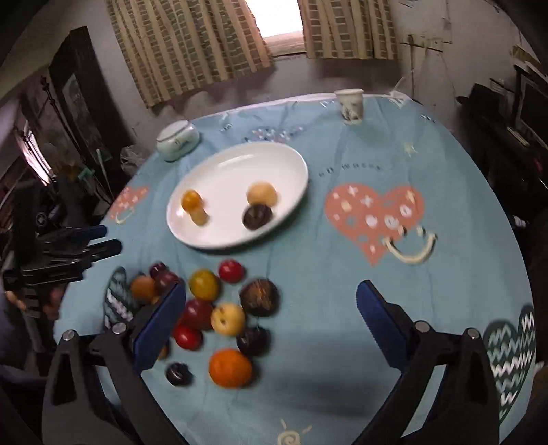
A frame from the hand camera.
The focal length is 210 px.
how far away is point x=292, y=229 from the camera in this shot
a) 16.8 cm
b) 5.7 cm
c) 9.8 cm
d) 29.0 cm
d
I'd like to know which is nearer the camera: point x=224, y=119 or point x=100, y=297.
a) point x=224, y=119
b) point x=100, y=297
b
what depth is point x=212, y=105 at
a) 56.8 cm
b) 223.7 cm
c) 112.7 cm
c
Depth of point x=346, y=358 from the viewer?
a) 24.7 cm
b) 11.8 cm
c) 35.8 cm
d) 17.0 cm
d
How far from the camera would you say point x=172, y=350 is?
a) 21.1 cm
b) 9.8 cm
c) 4.6 cm
a
